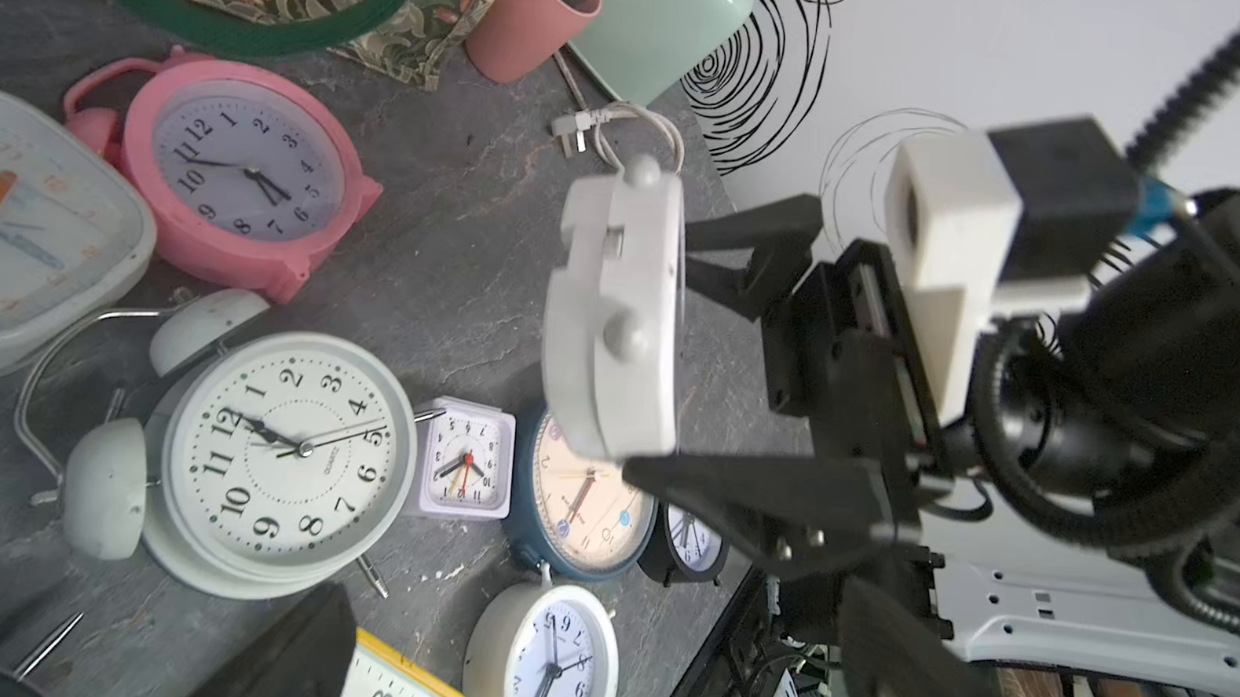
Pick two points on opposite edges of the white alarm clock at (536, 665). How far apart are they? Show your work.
Actual span: about 9.4 cm
Edge pixels: (466, 654), (617, 679)
Span in pixels = sqrt((617 - 466)^2 + (679 - 654)^2) = 153 px
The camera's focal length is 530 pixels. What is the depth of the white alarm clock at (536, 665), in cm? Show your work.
Depth = focal length * actual span / span in pixels = 530 * 9.4 / 153 = 32.6 cm
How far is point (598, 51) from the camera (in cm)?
52.3
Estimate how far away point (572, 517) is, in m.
0.349
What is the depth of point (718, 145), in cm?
77.1
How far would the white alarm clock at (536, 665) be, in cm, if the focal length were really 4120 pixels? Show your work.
Depth = focal length * actual span / span in pixels = 4120 * 9.4 / 153 = 253.1 cm
